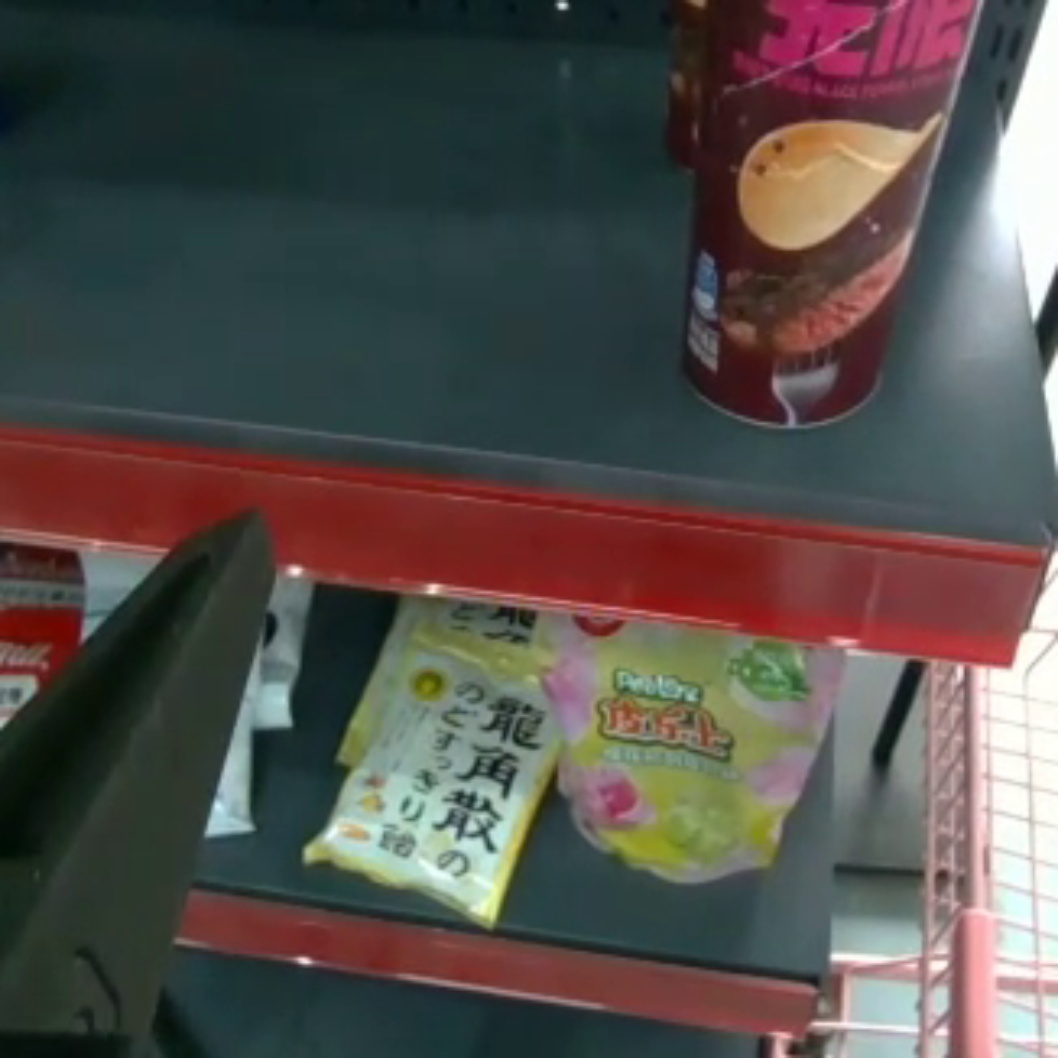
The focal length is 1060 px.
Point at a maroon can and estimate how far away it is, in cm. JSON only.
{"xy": [832, 69], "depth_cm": 24.8}
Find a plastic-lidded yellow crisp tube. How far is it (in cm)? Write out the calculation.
Position in the image: (696, 709)
Edge pixels: (567, 740), (809, 770)
Apparent size = √((809 - 567)² + (770 - 740)²) = 244 px
Real size ≈ 14.1 cm
Depth = focal length · real size / apparent size = 1060 · 14.1 / 244 = 61.3 cm
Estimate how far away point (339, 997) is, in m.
1.016
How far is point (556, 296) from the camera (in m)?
0.381
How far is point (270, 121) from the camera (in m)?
0.467
